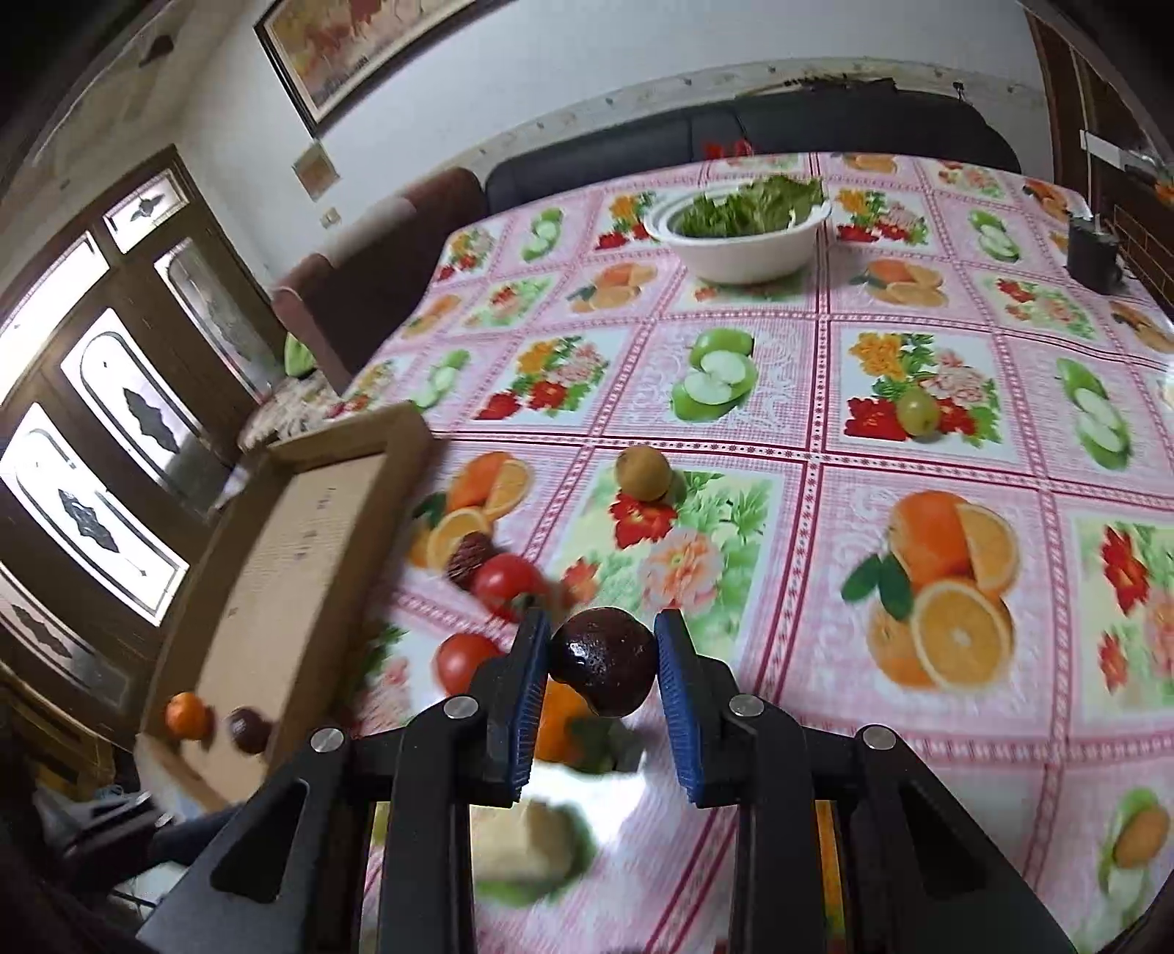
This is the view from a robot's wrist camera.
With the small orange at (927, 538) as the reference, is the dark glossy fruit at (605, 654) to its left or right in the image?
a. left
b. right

a

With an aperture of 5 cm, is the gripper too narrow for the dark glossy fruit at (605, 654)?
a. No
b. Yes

a

